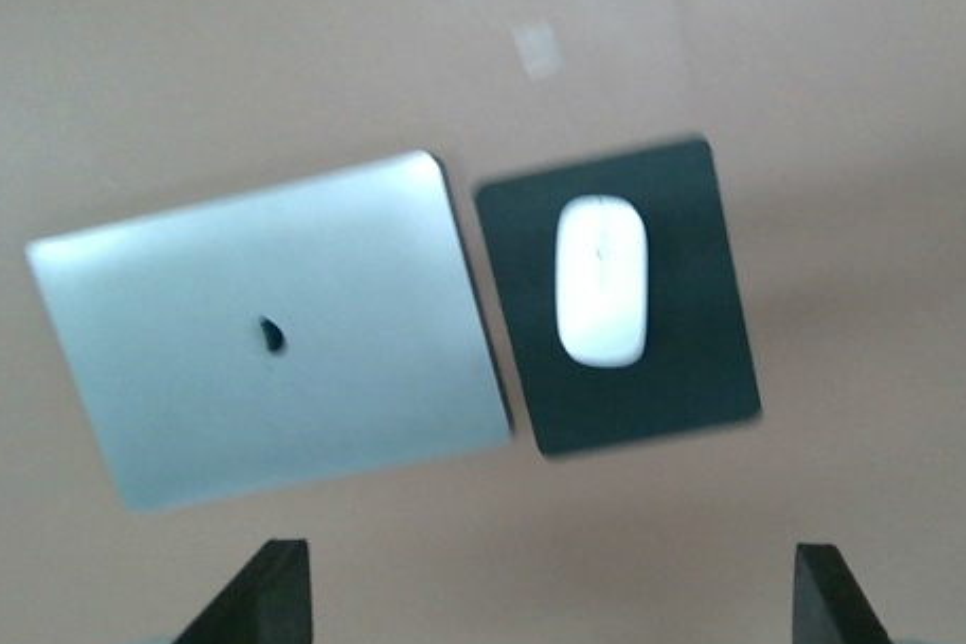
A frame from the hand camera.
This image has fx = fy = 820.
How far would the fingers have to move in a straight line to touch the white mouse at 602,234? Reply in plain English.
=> The Euclidean distance from the gripper fingertips to the white mouse at 602,234 is 39.3 cm.
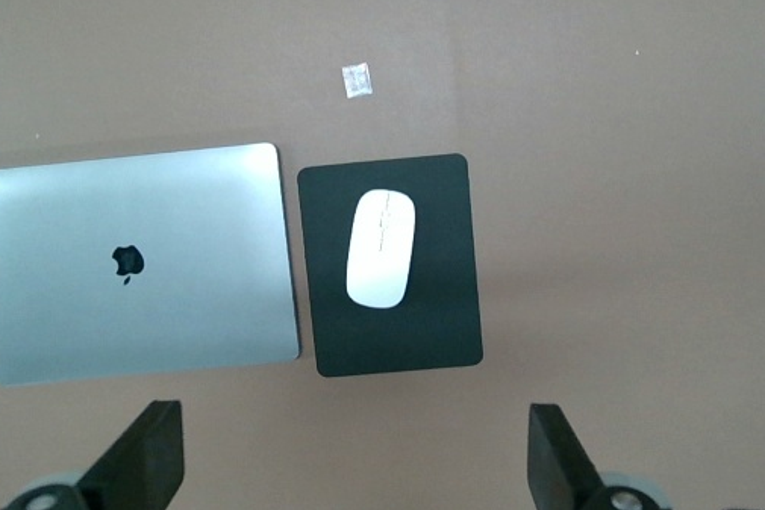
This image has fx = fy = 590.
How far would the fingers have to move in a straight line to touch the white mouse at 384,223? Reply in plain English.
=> The Euclidean distance from the gripper fingertips to the white mouse at 384,223 is 39.2 cm.
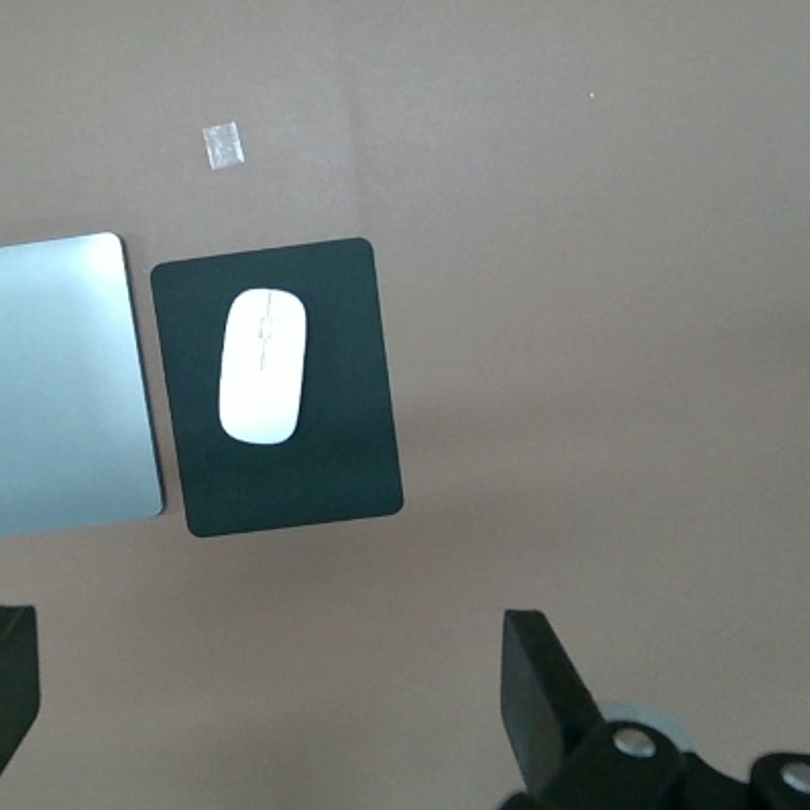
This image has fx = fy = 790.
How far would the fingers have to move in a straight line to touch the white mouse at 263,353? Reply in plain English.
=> The Euclidean distance from the gripper fingertips to the white mouse at 263,353 is 40.6 cm.
